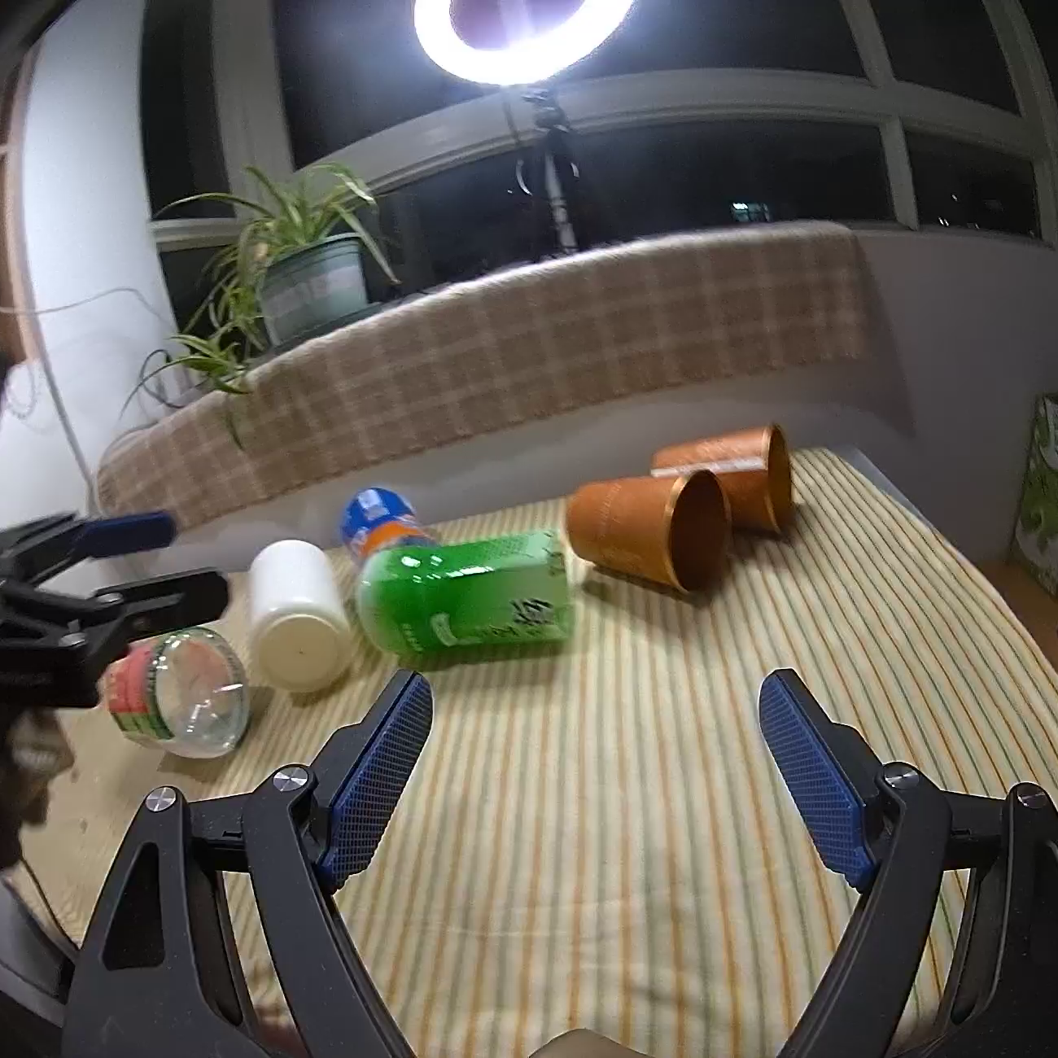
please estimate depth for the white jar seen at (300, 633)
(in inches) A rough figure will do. about 10 inches
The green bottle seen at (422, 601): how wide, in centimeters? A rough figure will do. about 5 centimeters
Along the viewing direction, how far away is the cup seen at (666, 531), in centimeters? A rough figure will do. about 25 centimeters
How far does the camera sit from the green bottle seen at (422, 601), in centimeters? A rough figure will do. about 26 centimeters
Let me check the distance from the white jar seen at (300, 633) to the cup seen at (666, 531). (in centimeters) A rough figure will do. about 22 centimeters
